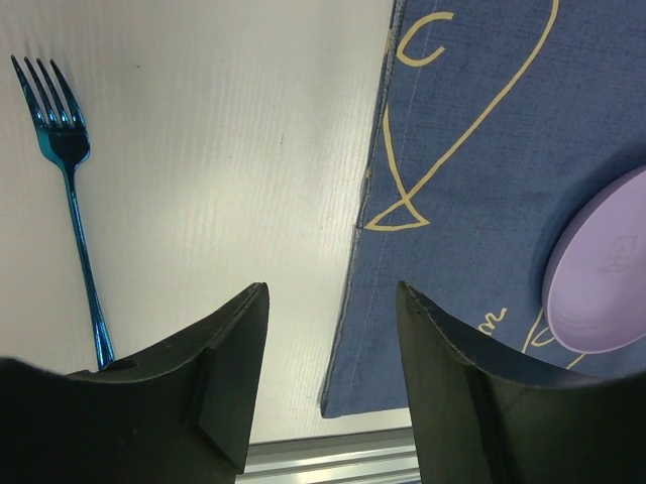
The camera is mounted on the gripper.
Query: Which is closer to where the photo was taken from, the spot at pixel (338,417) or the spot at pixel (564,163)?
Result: spot at pixel (564,163)
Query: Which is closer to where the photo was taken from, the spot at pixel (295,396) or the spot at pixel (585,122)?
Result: spot at pixel (585,122)
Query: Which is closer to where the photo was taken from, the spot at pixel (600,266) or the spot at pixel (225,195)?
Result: spot at pixel (225,195)
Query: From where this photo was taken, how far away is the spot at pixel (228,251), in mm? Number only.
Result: 265
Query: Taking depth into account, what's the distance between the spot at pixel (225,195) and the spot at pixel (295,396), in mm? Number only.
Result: 193
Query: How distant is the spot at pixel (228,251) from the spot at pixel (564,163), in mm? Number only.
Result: 262
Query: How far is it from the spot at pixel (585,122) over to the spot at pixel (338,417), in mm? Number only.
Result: 324
